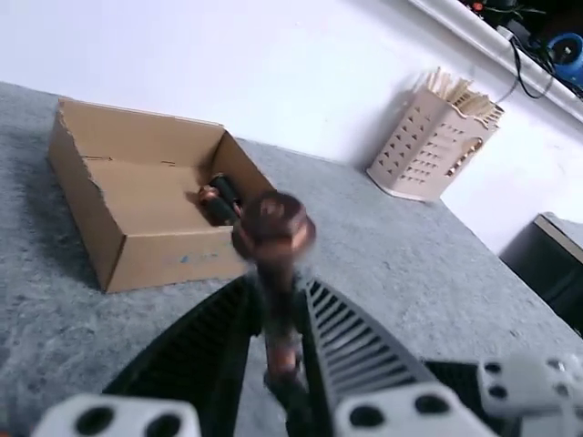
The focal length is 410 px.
- which one closer to camera, the point at (36,107) or the bolt seen at (274,232)? Tell me briefly.
- The bolt seen at (274,232), it seems.
- which one closer to camera, the point at (122,180) or the point at (486,270)? Tell me briefly.
- The point at (122,180), it seems.
- which one closer to camera, the point at (313,108) or the point at (482,330)? Tell me briefly.
- The point at (482,330), it seems.
- Using depth, how far is the point at (482,330) from the bolt seen at (274,232)? A rough figure will do. Answer in a sentence.
- That's roughly 402 millimetres.
- please estimate depth for the point at (284,177)
A rough figure will do. Answer in a sentence.
- The depth is 492 millimetres.
